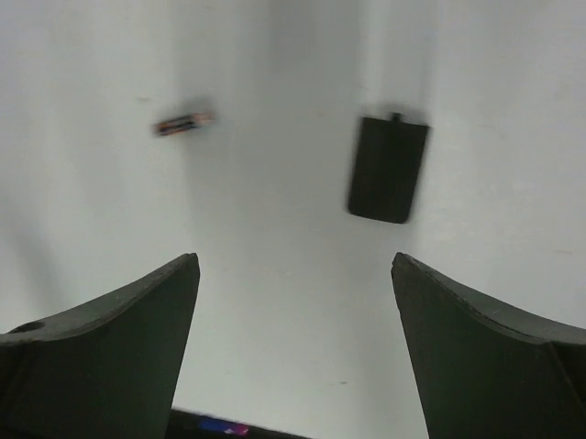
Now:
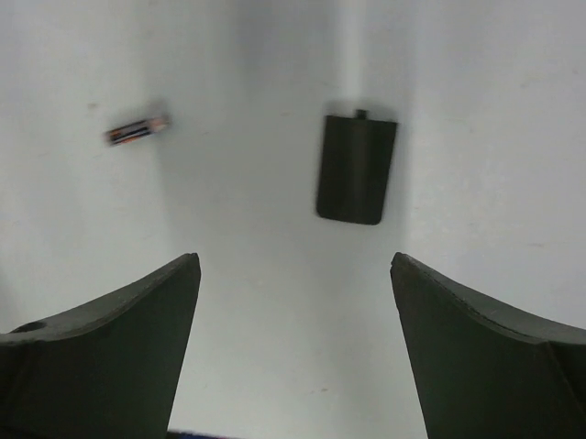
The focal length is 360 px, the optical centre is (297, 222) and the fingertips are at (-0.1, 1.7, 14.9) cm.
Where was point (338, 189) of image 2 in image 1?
[369, 188]
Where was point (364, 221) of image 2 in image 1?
[393, 220]
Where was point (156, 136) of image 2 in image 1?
[200, 130]
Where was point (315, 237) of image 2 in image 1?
[345, 234]
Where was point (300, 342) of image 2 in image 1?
[324, 335]
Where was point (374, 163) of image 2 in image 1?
[405, 164]
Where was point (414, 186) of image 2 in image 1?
[442, 188]
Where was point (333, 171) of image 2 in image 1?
[365, 171]
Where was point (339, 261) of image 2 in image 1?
[367, 258]
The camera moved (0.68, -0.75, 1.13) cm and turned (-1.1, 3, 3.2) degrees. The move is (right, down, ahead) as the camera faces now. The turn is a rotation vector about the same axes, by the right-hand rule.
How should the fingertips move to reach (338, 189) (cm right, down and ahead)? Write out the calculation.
Match in image 1: (369, 188)
Lens distortion: small
Corrected for the turn = (369, 188) rotated by (1.1, -3, -3.2) degrees = (348, 178)
Shift in y = 178 - 189 = -11 px
Pixels from centre = 178 - 222 = -44 px
Depth = (focal length · move down - pixels from centre · move ahead) / shift = (360 · (-0.75) - (-44) · 1.13) / (-11) = (-270 - (-49.72)) / (-11) = -220.28 / (-11) = 20.0 cm
Right of the camera = (x - centre x) · depth / focal length = (338 - 297) · 20.0 / 360 = 2.3 cm
Down from the camera = (y - centre y) · depth / focal length = (189 - 222) · 20.0 / 360 = -1.8 cm
From the fingertips = (right, down, depth) - fingertips = (2.3, -1.8, 20.0) - (-0.1, 1.7, 14.9) = (2.4, -3.5, 5.1) cm
Is that point where the fingertips would close? no
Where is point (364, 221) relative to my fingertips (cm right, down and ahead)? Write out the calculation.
Match in image 1: (393, 220)
Lens distortion: small, but the parallax is too slight for a reliable depth
Depth ≈ 19.8 cm
Right of the camera = (x - centre x) · depth / focal length = (364 - 297) · 19.8 / 360 = 3.7 cm
Down from the camera = (y - centre y) · depth / focal length = (221 - 222) · 19.8 / 360 = -0.1 cm
From the fingertips = (right, down, depth) - fingertips = (3.7, -0.1, 19.8) - (-0.1, 1.7, 14.9) = (3.8, -1.8, 4.9) cm
Is that point where the fingertips would close? no
